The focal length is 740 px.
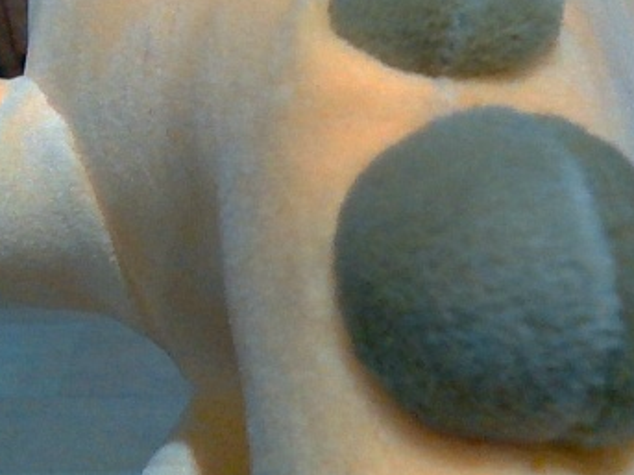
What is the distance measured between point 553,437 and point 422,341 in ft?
0.039

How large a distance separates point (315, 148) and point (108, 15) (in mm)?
59

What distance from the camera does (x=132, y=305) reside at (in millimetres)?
125

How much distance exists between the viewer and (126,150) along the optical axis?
0.344 feet

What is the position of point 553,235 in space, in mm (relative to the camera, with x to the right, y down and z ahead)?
(15, 0, 47)

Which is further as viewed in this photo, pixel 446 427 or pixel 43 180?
pixel 43 180

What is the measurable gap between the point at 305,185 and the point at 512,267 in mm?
21

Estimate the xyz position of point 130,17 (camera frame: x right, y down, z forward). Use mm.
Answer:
(-26, -31, 101)

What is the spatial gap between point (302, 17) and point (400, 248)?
2.8cm

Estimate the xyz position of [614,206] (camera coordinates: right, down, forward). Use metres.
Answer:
(0.020, -0.002, 0.049)

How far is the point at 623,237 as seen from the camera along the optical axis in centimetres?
4.8

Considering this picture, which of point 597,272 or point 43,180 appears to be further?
point 43,180

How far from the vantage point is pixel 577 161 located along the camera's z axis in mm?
51

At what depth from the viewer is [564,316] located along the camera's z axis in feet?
0.151

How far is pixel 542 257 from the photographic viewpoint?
47 millimetres

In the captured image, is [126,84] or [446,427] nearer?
[446,427]

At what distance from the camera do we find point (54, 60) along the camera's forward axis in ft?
0.385

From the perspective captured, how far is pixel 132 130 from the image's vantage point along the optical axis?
0.102 m

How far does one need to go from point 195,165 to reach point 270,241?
28 millimetres

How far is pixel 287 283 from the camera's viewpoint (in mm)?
61

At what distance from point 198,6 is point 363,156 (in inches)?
1.61
